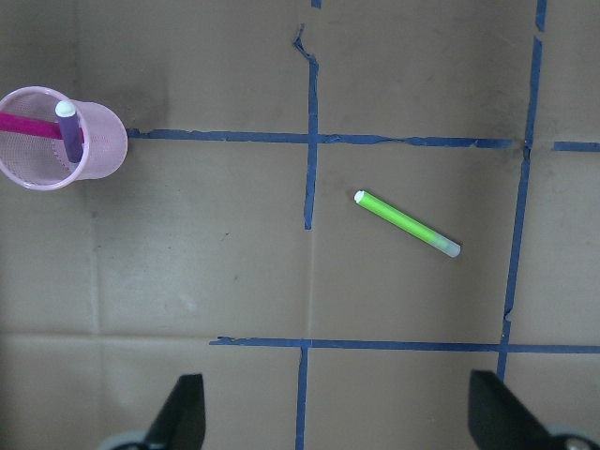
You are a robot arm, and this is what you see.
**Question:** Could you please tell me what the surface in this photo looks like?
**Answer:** It is a flat, brownish-grey surface marked with strips of blue tape.

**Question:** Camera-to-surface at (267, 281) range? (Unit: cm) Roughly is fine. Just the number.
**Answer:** 50

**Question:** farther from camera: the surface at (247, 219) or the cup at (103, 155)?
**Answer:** surface at (247, 219)

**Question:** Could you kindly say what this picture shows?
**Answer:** It shows a taped surface seen from above, with a green pen-like item lying on it, a pink holder with a couple of items inside at the left, and dark gripper fingers at the bottom.

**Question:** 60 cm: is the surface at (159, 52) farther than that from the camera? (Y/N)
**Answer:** N

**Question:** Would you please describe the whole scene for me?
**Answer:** A green pen-like item with a pale end lies on a brownish-grey surface divided by lines of blue tape. On the left, a pink cup-shaped holder contains a bright pink item and a purple one with a white end. Dark, blurry gripper parts are visible along the bottom edge.

